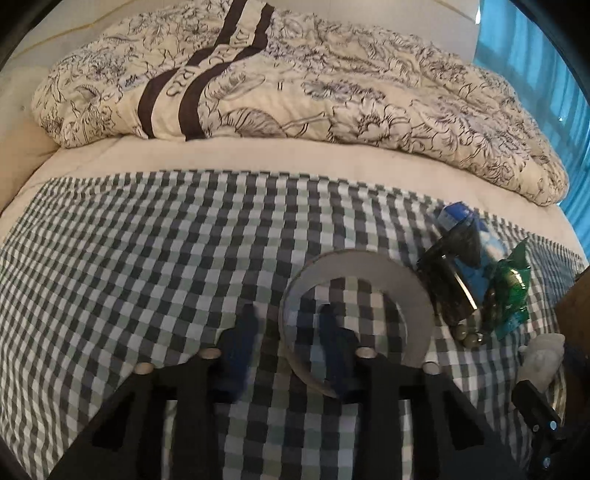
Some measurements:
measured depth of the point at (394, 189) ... 203 millimeters.
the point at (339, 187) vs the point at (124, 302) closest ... The point at (124, 302).
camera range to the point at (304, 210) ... 180 millimeters.
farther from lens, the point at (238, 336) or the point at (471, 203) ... The point at (471, 203).
